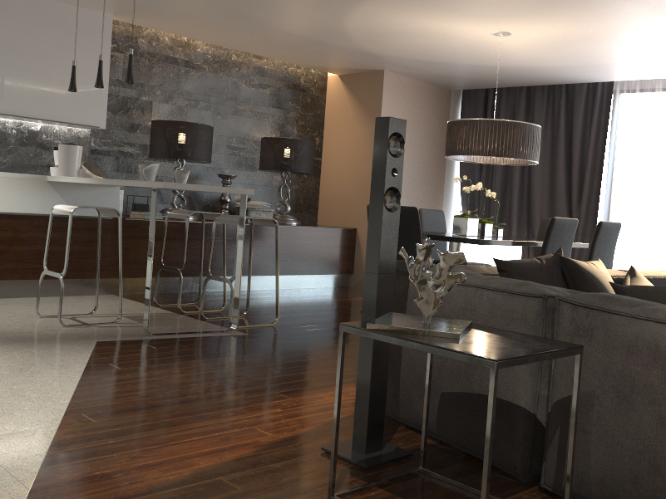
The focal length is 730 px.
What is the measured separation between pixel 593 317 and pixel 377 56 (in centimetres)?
566

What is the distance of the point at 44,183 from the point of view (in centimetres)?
610

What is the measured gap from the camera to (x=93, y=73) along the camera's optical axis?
6632mm

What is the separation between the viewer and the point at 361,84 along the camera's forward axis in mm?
8433

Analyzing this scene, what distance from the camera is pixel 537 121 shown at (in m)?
8.53

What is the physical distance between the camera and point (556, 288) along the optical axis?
261 centimetres

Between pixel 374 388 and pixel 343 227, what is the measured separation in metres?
5.64

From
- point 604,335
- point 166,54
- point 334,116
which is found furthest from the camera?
point 334,116

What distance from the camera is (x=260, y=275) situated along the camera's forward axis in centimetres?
762

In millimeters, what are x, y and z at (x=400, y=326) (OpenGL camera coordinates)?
(203, -232, -2194)

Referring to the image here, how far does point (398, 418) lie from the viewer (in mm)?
3167

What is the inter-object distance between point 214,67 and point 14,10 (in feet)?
7.06

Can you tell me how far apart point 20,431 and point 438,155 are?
693 centimetres

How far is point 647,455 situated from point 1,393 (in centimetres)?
267

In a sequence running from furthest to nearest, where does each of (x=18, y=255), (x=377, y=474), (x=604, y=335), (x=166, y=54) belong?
(x=166, y=54)
(x=18, y=255)
(x=377, y=474)
(x=604, y=335)

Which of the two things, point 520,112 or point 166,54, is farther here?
point 520,112

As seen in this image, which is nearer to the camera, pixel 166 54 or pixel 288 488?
pixel 288 488

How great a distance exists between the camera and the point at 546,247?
5.17 metres

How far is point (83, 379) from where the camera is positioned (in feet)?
12.0

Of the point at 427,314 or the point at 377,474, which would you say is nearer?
the point at 427,314

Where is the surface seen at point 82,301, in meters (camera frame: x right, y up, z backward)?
(-2.02, -0.42, -6.11)

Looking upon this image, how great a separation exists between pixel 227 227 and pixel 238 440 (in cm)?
457

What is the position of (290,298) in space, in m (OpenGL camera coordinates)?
(-0.41, -0.47, -7.16)
